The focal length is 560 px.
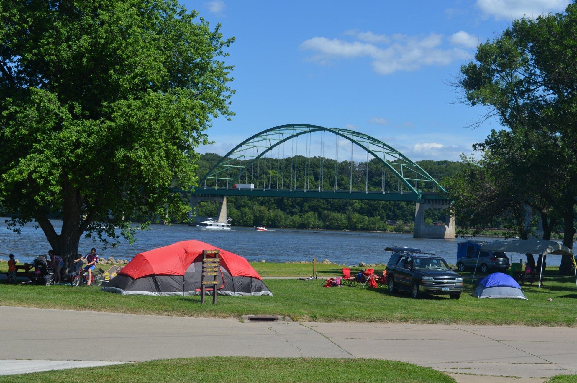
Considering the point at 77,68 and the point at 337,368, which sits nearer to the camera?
the point at 337,368

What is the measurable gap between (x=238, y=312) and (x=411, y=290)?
24.2ft

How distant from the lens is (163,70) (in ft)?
58.7

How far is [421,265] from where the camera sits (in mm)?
19291

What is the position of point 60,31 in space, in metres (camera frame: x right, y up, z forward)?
(-6.77, 4.74, 16.66)

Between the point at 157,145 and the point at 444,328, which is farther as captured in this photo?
the point at 157,145

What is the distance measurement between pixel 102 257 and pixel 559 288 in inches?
1008

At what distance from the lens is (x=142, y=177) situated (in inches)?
687

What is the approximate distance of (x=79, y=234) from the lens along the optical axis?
63.7ft

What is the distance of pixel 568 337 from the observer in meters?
12.4

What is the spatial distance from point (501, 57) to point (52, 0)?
74.8 ft

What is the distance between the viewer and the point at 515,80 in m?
30.7

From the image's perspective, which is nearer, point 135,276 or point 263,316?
point 263,316

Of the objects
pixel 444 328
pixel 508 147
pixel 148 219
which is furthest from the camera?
pixel 508 147

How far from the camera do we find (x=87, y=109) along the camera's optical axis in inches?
689

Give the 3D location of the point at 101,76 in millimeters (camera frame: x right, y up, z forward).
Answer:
(-5694, 3509, 17121)

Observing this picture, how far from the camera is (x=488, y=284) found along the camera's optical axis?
19.0m

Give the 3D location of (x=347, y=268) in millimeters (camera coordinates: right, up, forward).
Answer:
(2457, -3208, 23407)

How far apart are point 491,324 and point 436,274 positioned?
430cm

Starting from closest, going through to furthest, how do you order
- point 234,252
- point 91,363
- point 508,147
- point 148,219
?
1. point 91,363
2. point 148,219
3. point 508,147
4. point 234,252

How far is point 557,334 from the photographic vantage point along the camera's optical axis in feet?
42.0

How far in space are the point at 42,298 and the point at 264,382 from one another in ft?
30.0

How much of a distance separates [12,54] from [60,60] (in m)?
2.34
